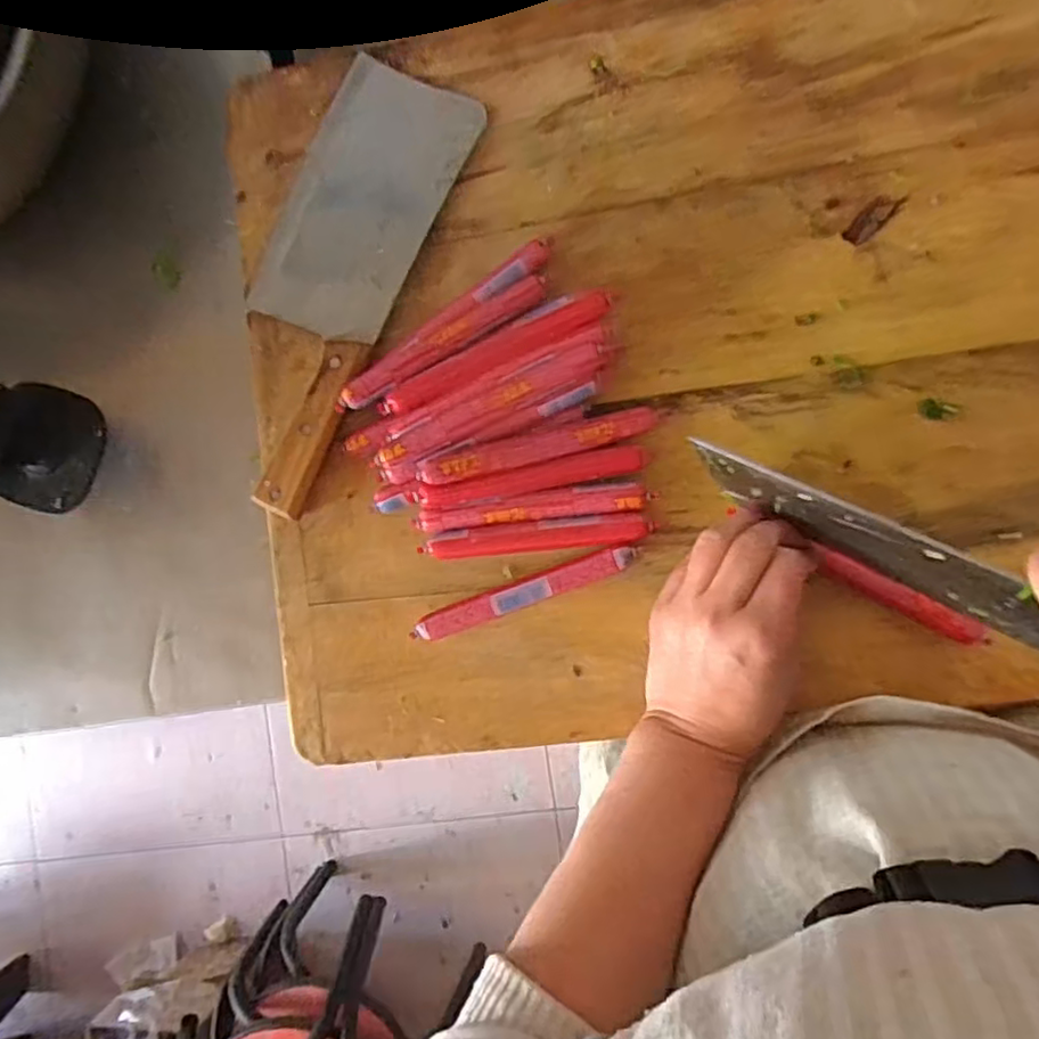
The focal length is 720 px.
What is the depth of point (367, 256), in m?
0.438
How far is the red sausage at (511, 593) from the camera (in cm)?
42.1
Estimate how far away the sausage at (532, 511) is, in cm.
42.5
